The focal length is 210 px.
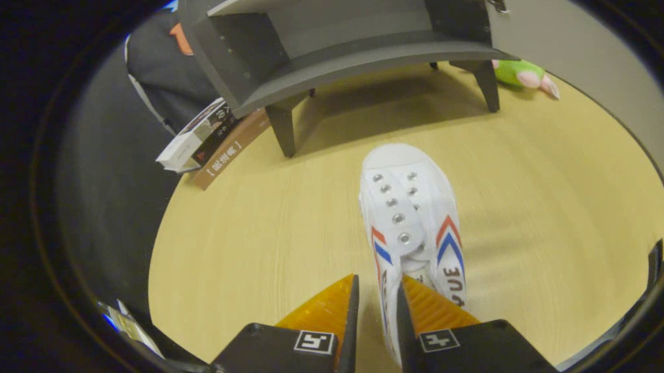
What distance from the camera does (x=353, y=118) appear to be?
14.47 inches

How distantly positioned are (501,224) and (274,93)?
32.1cm

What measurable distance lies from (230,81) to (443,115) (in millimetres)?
334

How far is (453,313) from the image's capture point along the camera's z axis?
76mm

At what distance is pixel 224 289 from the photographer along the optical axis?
22.1 centimetres

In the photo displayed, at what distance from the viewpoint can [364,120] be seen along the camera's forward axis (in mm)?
351

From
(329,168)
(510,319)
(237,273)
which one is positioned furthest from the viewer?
(329,168)

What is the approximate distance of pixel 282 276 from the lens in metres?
0.213

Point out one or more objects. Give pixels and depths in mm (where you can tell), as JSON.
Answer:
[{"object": "cabinet door", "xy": [573, 79]}, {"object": "wooden floor", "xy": [258, 243], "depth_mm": 253}, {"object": "dark bag", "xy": [163, 79]}, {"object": "green plush toy", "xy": [524, 75], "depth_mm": 211}, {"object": "white canvas shoe", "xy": [413, 217]}, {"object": "grey shoe cabinet", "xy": [350, 63], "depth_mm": 224}]

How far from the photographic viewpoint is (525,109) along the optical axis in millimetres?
246

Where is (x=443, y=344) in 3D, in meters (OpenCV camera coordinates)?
(0.038, 0.070, 0.049)

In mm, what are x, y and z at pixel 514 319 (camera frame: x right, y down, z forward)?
(158, 142, 95)

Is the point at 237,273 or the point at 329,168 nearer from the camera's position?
the point at 237,273

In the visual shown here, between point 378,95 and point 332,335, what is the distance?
18.02 inches

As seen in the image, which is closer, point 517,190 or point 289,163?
point 517,190

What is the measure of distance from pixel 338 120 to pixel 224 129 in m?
0.264

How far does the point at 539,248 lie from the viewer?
0.126m

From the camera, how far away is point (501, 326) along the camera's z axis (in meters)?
0.046
